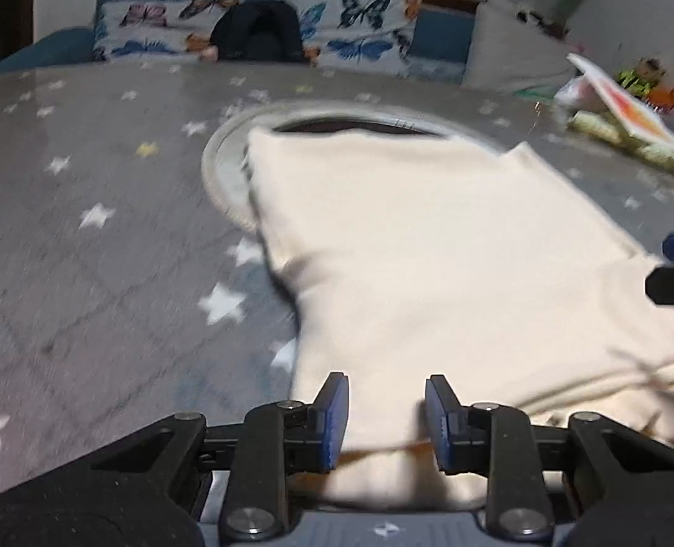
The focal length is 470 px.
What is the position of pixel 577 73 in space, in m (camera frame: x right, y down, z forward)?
(1.173, -1.009, 1.931)

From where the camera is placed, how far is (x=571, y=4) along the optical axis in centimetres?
213.4

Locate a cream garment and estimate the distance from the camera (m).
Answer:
[436, 266], 0.251 m

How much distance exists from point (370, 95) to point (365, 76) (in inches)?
3.91

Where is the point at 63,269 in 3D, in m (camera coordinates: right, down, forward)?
(-0.152, -0.002, 0.225)

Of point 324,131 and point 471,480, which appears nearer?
point 471,480

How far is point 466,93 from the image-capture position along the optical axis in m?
0.65

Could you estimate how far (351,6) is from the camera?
1.68 metres

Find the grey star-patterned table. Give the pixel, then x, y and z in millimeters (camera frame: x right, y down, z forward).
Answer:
(44,240), at (-180, -20, 242)

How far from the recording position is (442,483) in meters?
0.15

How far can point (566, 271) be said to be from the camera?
265 mm

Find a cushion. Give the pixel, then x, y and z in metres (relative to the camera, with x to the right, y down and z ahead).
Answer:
[517,53], at (0.808, -1.020, 1.849)

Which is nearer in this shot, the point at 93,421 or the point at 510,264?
the point at 93,421

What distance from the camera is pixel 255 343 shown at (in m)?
0.20

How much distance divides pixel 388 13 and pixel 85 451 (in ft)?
6.45

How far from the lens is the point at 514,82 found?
6.129 feet

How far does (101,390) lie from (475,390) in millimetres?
153

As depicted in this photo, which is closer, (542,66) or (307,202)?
(307,202)

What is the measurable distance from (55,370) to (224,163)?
0.717 feet

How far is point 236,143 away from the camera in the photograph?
15.06 inches
